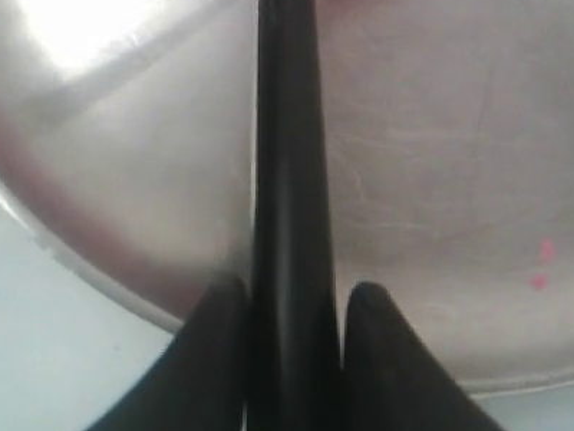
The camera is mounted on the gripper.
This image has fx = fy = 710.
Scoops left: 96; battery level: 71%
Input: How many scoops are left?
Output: There are 96 scoops left.
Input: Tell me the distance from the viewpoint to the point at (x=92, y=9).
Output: approx. 6.9 in
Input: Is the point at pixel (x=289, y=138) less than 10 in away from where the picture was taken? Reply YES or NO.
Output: YES
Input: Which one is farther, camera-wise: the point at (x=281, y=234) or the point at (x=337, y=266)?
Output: the point at (x=337, y=266)
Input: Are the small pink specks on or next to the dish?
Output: On
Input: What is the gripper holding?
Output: It appears to be holding a long, narrow black object.
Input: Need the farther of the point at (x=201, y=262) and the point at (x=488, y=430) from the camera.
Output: the point at (x=201, y=262)
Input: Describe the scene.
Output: A long, dark object runs down the middle of the view, between two black gripper fingers. Behind it is a round, shiny metal dish with a few pink marks, resting on a pale surface. The picture is slightly blurry, with a bright reflection at the top left.
